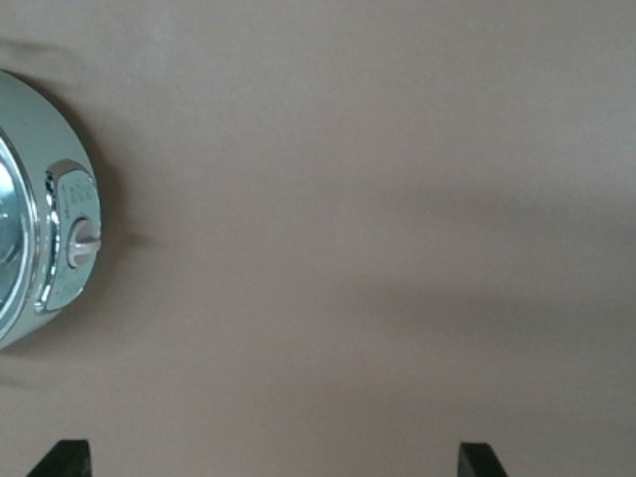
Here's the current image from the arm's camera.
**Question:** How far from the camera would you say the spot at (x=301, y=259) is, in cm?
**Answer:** 57.3 cm from the camera.

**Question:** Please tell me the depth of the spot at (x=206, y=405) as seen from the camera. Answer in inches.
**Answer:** 23.6 in from the camera.

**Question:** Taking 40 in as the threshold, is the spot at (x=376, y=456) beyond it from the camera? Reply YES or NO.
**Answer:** NO

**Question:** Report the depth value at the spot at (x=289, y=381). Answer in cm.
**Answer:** 59.4 cm, roughly.

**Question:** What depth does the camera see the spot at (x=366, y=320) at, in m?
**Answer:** It's about 0.581 m away.

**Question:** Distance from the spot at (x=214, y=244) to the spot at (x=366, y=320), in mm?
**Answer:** Somewhere around 158 mm.

